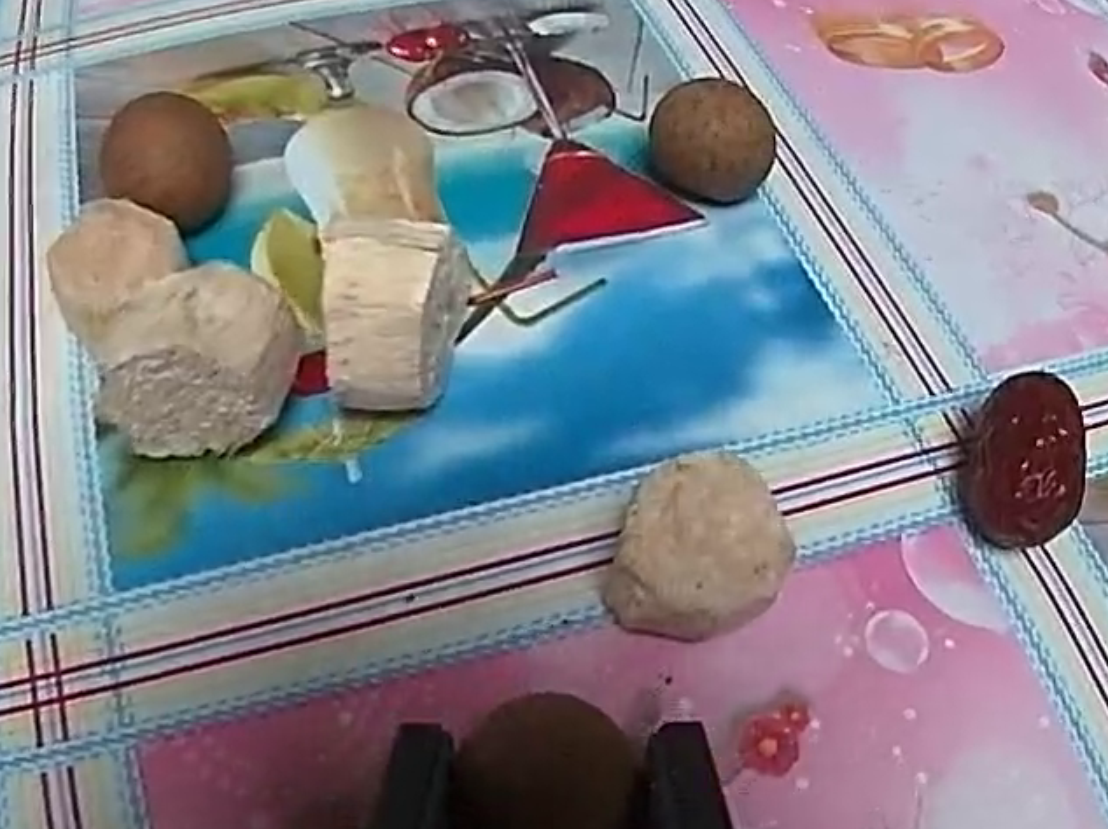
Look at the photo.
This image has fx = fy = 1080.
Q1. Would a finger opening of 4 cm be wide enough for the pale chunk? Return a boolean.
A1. True

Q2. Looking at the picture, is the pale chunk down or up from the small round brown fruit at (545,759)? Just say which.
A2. Up

